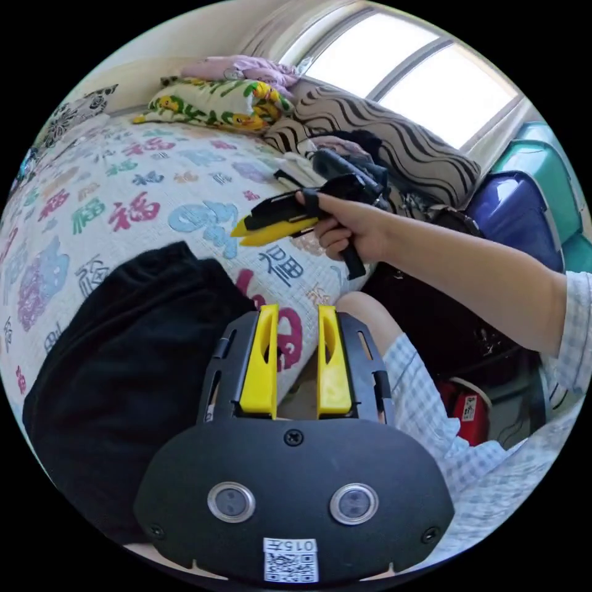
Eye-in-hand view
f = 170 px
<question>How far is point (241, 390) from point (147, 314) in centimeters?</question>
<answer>20.9</answer>
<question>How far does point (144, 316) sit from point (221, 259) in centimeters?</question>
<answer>17.0</answer>
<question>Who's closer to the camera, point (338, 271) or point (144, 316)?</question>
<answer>point (144, 316)</answer>
